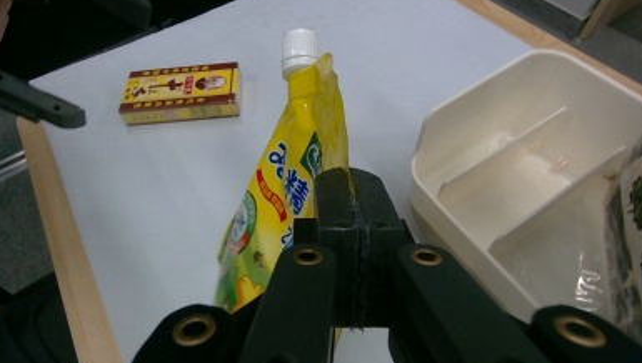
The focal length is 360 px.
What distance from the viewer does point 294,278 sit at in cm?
6.4

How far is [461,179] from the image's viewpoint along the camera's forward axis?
0.261 meters

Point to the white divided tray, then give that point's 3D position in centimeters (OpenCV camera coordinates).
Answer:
(476, 89), at (11.0, -6.6, 25.9)

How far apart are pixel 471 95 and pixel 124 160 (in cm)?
31.9

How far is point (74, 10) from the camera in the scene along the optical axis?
1138 mm

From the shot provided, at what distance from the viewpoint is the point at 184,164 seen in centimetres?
34.7

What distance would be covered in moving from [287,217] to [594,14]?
4.944 ft

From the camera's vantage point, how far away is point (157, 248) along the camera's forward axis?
0.989 feet

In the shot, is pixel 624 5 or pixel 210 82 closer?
pixel 210 82

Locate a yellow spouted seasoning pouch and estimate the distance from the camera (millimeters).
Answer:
(289, 175), 170 millimeters

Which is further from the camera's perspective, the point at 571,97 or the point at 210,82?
the point at 210,82

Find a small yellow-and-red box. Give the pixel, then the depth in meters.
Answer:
(180, 92), 0.366 meters

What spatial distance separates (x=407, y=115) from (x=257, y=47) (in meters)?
0.202

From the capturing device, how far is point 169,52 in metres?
0.437

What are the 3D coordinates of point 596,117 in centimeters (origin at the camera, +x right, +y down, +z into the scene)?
(20.1, -4.7, 26.7)

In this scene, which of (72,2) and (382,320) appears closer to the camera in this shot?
(382,320)

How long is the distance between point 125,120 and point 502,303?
37.9 centimetres

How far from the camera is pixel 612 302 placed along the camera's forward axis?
0.760ft

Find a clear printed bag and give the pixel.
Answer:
[639, 217]

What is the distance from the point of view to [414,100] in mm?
375

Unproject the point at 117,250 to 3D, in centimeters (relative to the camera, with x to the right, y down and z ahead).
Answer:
(-17.3, 5.9, 30.3)
